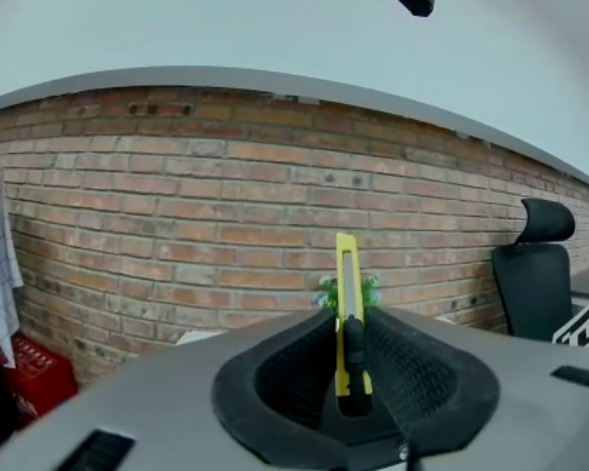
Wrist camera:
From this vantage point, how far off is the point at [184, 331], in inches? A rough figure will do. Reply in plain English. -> In camera coordinates, the point at [184, 331] has a depth of 24 in.
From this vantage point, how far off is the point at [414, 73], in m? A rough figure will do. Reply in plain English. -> Along the camera's viewing axis, the point at [414, 73] is 0.47 m out.
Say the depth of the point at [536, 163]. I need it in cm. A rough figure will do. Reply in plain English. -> The point at [536, 163] appears at a camera distance of 66 cm.
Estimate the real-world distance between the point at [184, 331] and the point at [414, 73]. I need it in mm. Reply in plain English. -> Going straight from the point at [184, 331] to the point at [414, 73] covers 1036 mm.
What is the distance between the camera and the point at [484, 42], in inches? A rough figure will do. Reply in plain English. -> The point at [484, 42] has a depth from the camera of 18 in.
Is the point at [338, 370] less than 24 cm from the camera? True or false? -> True
